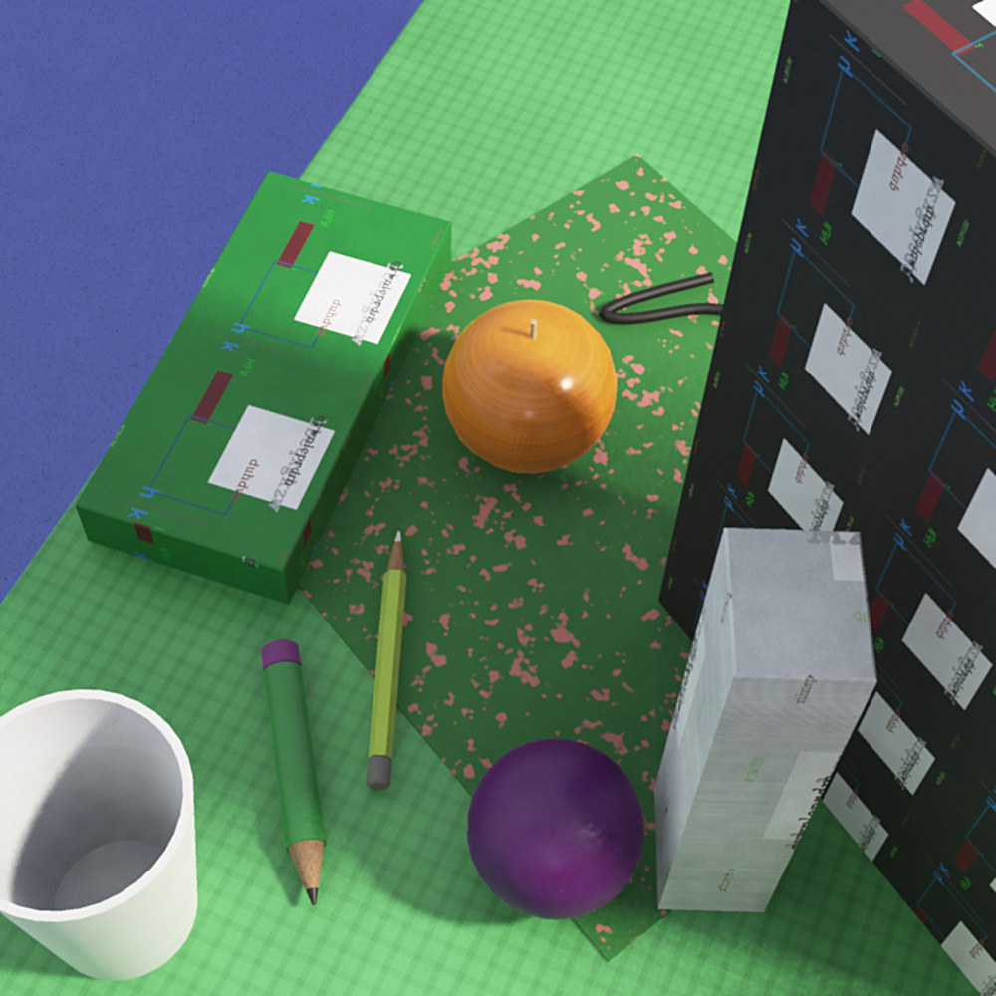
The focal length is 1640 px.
distance from camera to the marker at 294,761: 24 inches.
the ball at 555,829 z-depth: 22 inches.
the pencil at 386,672 camera depth: 25 inches.
the box at 761,713 range from camera: 18 inches.
further back: the point at 389,94 or the point at 71,897: The point at 389,94.
the point at 581,437 distance from lens: 26 inches.
camera depth of the point at 965,317: 16 inches.
camera-to-point at 761,655 distance: 18 inches.
